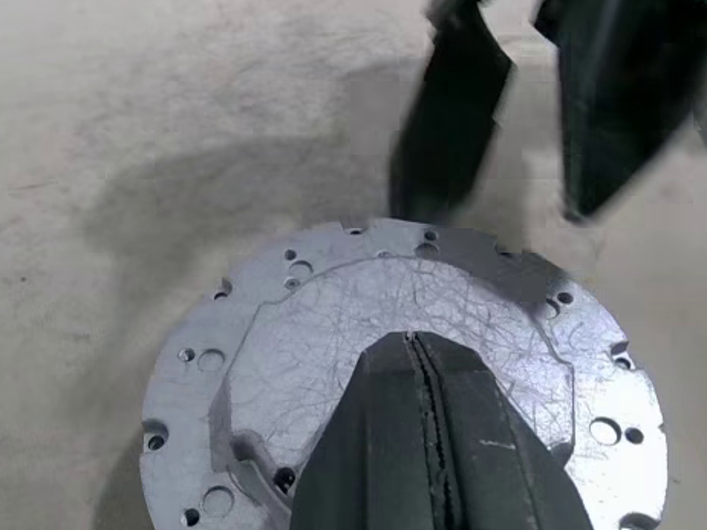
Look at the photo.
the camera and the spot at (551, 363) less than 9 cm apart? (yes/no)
No.
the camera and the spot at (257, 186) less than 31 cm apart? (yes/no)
Yes.
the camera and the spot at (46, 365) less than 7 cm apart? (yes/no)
No.
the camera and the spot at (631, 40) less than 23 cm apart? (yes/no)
Yes.
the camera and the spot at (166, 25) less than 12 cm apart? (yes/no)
No.
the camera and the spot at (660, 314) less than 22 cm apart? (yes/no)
Yes.
